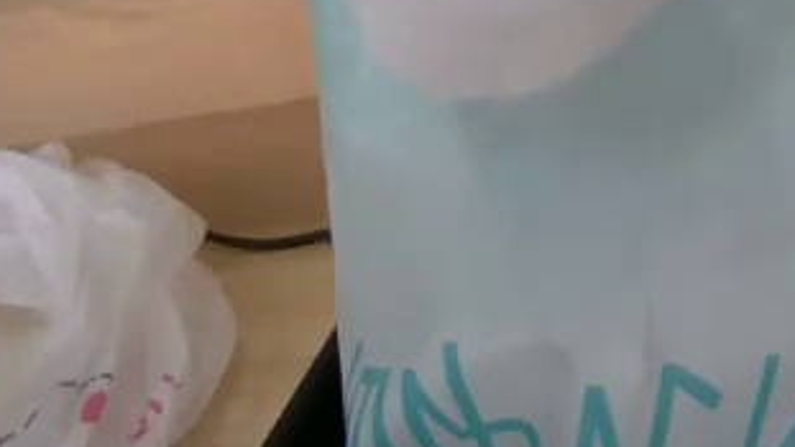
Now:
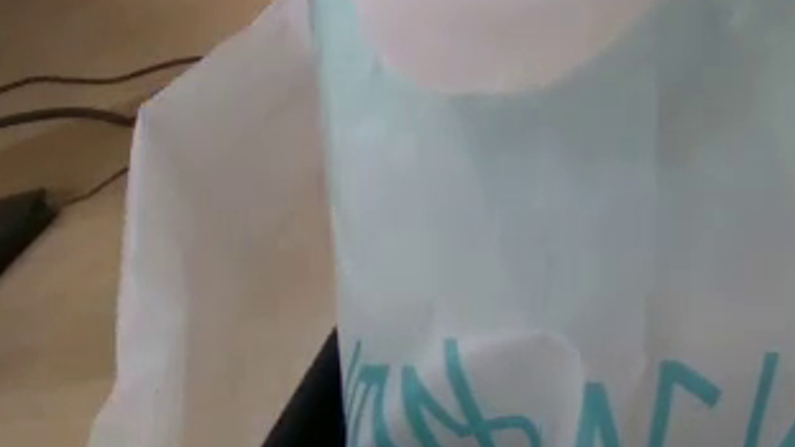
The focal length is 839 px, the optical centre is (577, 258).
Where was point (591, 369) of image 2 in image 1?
moved
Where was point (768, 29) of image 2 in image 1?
moved
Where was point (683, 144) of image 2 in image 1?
moved
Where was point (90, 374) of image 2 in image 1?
out of view
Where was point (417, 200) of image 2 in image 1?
moved
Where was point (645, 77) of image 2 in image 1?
moved
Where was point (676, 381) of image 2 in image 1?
moved
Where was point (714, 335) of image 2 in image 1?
moved
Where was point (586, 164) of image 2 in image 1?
moved
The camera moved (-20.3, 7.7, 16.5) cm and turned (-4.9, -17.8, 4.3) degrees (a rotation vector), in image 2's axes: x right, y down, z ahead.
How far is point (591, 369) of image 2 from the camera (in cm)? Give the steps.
In image 1: it moved, so can't triangulate
Depth ≈ 6.6 cm
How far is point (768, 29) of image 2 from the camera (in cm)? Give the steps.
In image 1: it moved, so can't triangulate
Depth ≈ 6.2 cm
